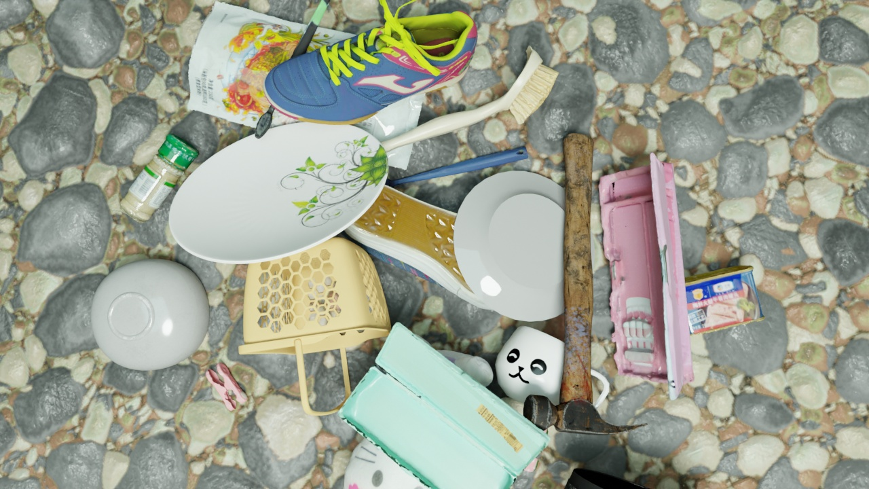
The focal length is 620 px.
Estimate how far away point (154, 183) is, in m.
0.724
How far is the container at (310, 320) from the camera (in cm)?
65.4
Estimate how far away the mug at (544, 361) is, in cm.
67.3
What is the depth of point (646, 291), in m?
0.607
